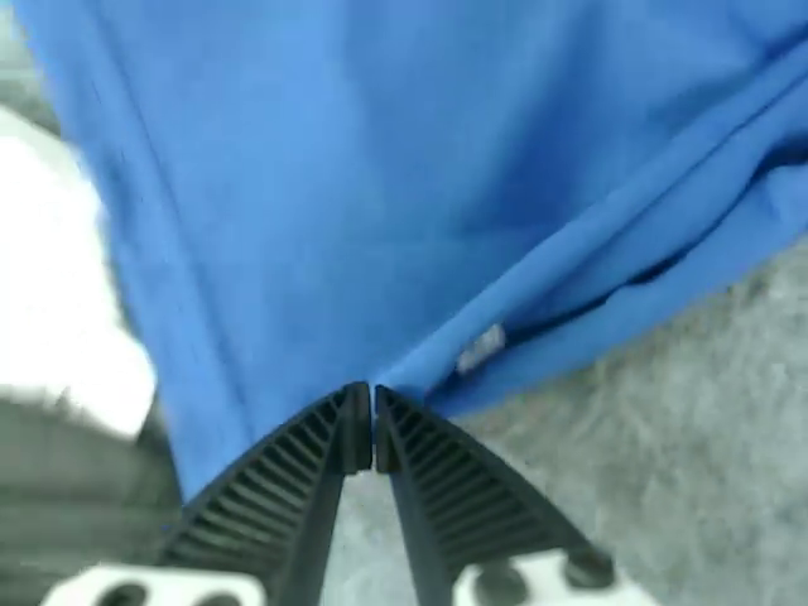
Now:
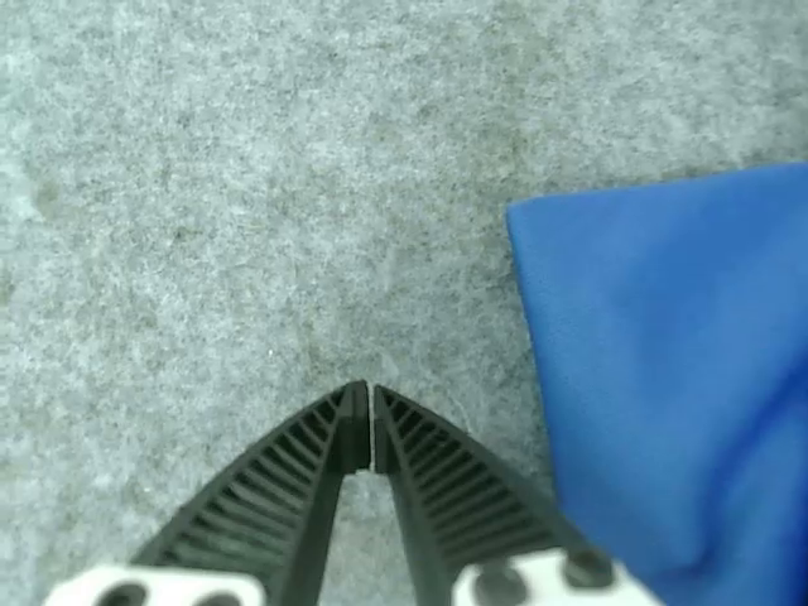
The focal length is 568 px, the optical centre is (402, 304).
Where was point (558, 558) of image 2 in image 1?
on the gripper
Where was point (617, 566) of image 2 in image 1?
on the gripper
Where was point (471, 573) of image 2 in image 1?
on the gripper
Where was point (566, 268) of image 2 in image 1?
out of view
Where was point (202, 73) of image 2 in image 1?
out of view
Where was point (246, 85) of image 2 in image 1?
out of view
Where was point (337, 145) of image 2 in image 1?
out of view
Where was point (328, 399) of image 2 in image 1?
on the gripper
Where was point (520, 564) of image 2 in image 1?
on the gripper
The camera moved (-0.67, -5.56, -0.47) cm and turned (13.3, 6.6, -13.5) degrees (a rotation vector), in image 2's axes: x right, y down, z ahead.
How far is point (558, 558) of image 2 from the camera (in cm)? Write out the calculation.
Same point in image 1: it moves with the camera, so can't triangulate
Estimated depth ≈ 7.6 cm
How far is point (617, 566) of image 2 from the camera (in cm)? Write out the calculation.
Same point in image 1: it moves with the camera, so can't triangulate
Estimated depth ≈ 7.5 cm
